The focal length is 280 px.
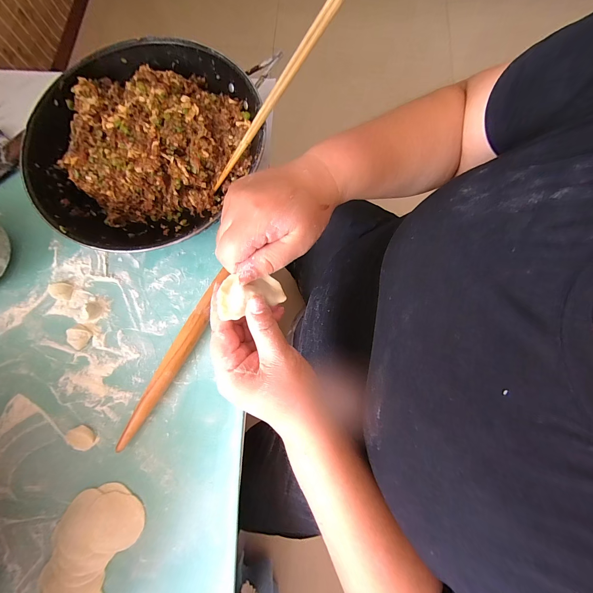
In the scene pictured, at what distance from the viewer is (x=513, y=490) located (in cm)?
12.8

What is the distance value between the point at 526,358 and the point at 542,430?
0.033 meters

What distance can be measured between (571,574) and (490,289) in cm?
12.6

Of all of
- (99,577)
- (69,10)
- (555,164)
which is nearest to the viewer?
(555,164)

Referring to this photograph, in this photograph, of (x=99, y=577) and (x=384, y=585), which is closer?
(x=384, y=585)

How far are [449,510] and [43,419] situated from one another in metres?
0.468

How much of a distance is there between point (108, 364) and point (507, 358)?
0.441m

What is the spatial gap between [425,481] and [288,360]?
0.353ft

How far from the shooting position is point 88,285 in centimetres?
40.8

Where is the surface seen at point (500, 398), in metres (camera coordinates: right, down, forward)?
(0.105, 0.053, 0.144)

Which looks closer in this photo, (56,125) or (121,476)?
(121,476)

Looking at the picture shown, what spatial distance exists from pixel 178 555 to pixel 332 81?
80.91 inches

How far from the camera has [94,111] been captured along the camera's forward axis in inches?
15.22

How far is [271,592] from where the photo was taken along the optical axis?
2.317 ft

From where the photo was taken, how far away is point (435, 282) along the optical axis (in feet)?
0.606

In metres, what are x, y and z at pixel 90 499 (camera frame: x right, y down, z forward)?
(-0.251, 0.246, 0.338)

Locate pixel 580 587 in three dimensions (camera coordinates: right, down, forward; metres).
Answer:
(0.111, 0.113, 0.108)

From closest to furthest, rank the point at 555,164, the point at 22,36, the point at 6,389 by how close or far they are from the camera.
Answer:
the point at 555,164 < the point at 6,389 < the point at 22,36

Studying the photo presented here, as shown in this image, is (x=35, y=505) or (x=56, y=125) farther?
(x=56, y=125)

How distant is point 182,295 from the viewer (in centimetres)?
40.5

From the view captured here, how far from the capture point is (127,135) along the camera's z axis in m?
0.376

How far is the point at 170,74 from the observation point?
15.31 inches

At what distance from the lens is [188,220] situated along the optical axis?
429 mm
